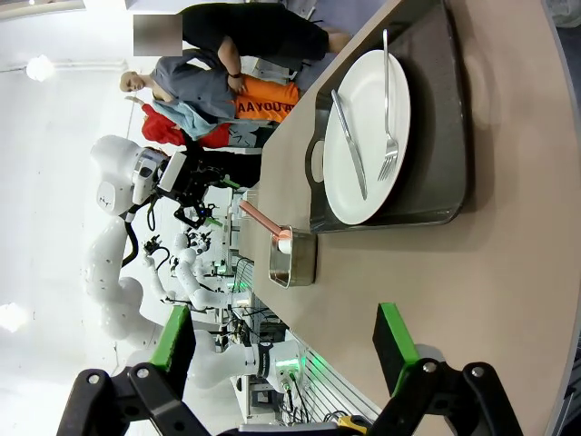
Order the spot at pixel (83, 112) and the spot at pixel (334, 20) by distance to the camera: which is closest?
The spot at pixel (334, 20) is closer.
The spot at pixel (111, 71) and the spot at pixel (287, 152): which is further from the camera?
It would be the spot at pixel (111, 71).
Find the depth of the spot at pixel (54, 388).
Approximately 3.59m.
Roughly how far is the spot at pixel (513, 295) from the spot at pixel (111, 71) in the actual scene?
Straight line: 5.24m.
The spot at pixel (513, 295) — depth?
That's 0.22m.
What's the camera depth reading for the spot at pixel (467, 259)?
Roughly 0.28m from the viewpoint.
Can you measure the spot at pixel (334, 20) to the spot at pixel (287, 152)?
Somewhere around 2.49m.
